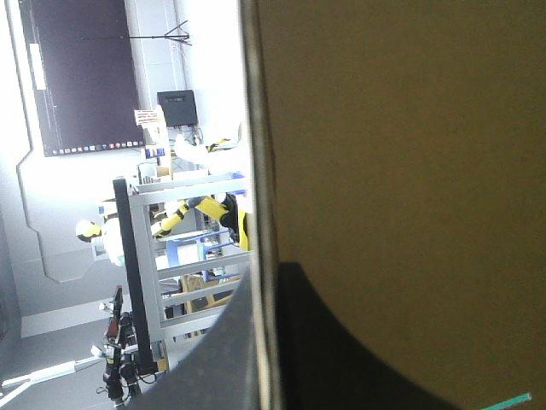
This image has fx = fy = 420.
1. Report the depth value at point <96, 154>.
Along the camera's viewing axis, point <96, 154> is 4.99 meters out.
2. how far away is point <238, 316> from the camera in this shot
Point <238, 316> has a depth from the camera of 0.09 meters.
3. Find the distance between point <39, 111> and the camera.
The photo places point <39, 111> at a depth of 4.75 meters.
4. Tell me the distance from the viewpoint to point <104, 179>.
The photo places point <104, 179> at a depth of 5.05 meters.
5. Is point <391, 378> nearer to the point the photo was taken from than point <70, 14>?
yes
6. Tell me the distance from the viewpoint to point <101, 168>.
The range from the camera to point <101, 168> is 5.03 meters.
